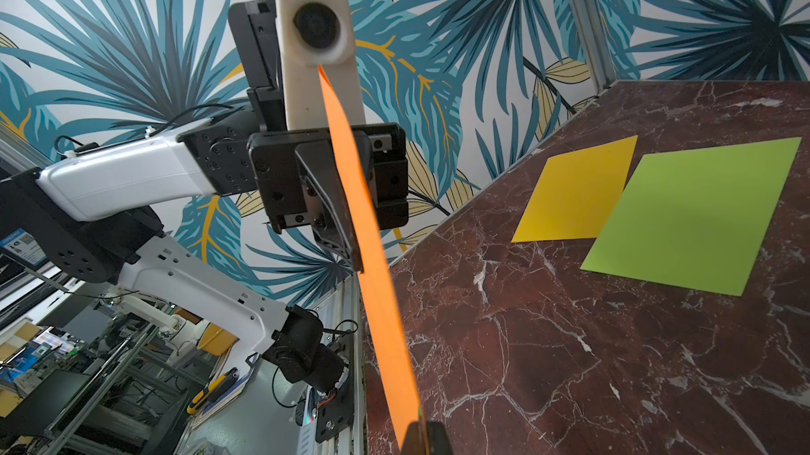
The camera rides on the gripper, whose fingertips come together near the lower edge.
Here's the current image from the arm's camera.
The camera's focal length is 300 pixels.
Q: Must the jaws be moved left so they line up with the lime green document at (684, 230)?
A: no
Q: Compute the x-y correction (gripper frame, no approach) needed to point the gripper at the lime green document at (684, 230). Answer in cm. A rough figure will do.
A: 29 cm right / 3 cm down
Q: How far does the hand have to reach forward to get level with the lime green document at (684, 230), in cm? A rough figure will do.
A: 26 cm
